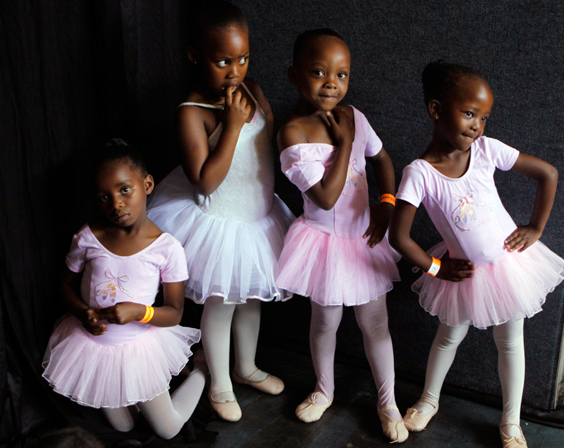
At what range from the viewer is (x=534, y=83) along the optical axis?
1.61 m

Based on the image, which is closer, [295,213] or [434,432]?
[434,432]

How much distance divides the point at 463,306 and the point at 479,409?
20.9 inches

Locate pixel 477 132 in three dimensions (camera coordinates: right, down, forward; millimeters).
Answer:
(553, -258, 1449)

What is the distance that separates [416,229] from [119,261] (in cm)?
104

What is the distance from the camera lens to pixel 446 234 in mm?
1577

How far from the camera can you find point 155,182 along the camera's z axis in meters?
2.02

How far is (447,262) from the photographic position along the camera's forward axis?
1572 millimetres

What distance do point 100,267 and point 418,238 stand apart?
1.10 meters

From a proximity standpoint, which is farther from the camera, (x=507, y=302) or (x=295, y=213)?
(x=295, y=213)

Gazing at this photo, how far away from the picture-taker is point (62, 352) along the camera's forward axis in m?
1.49

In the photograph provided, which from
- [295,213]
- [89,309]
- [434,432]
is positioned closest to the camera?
[89,309]

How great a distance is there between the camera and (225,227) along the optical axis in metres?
1.69

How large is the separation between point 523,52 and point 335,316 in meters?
1.03

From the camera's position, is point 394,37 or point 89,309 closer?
point 89,309

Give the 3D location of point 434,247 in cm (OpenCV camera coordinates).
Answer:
(51, 8, 173)

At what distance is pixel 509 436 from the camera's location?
1.64 metres

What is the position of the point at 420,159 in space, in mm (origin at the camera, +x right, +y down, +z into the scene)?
(421, -197, 1555)

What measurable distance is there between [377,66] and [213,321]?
1.07 m

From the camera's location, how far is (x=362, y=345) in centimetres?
211

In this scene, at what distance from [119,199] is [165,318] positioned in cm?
38

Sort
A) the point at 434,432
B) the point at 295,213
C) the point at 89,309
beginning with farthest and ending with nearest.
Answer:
the point at 295,213 > the point at 434,432 > the point at 89,309

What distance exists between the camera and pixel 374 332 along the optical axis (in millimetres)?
1719
